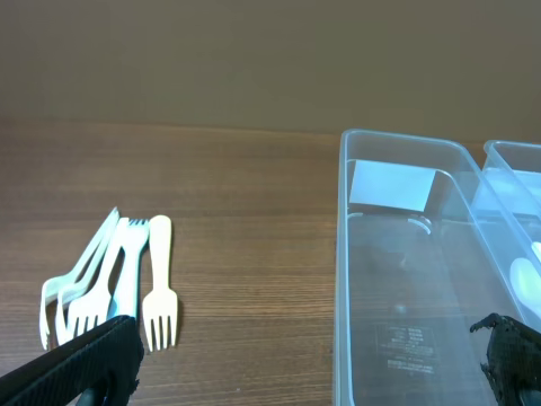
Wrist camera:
If we only count the gripper's forward direction, how far is the white spoon @ x=534, y=297 from the fingertips (m)?

0.163 m

which way to nudge the arm for the white spoon @ x=534, y=297, left or right

right

